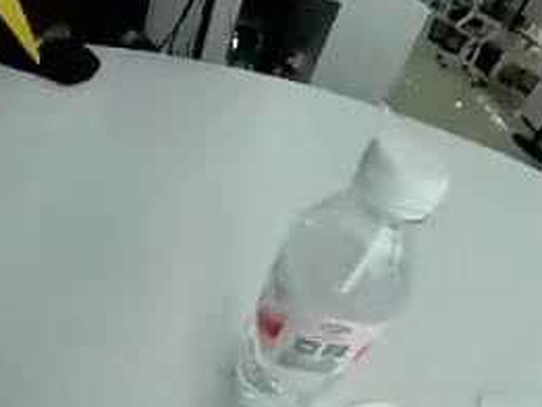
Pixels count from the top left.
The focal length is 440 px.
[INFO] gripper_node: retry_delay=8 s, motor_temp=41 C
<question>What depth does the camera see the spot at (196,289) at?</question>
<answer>30.3 centimeters from the camera.</answer>
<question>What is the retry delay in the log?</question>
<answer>8 s</answer>
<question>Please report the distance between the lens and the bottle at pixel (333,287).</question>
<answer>17.2 centimeters, roughly.</answer>
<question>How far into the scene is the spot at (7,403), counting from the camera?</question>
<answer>Its depth is about 20.2 centimeters.</answer>
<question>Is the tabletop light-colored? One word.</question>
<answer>Yes</answer>
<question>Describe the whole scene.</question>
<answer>A clear plastic bottle with a white cap and a red and white label is on a pale tabletop. Behind the table are dark cables, a light-colored panel and an office-like floor with chairs. A black and yellow object is at the top left.</answer>
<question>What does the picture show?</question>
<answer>A tilted view of a clear plastic bottle with a white cap on a pale table in an office-like room.</answer>
